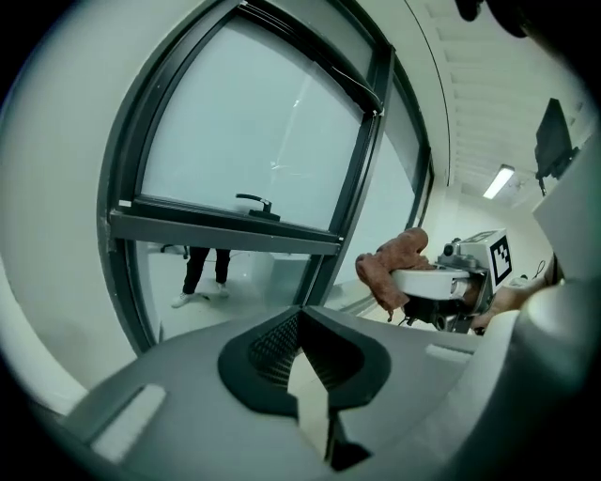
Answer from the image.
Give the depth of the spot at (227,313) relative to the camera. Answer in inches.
Close to 45.7 inches.
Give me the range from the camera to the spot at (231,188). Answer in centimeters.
About 41.0 centimeters from the camera.
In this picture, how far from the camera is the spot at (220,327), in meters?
The depth is 0.066 meters.
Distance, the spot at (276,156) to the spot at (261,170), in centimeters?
They're about 7.7 centimeters apart.
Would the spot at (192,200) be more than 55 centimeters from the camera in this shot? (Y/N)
N
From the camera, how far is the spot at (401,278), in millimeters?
About 143 millimeters from the camera.
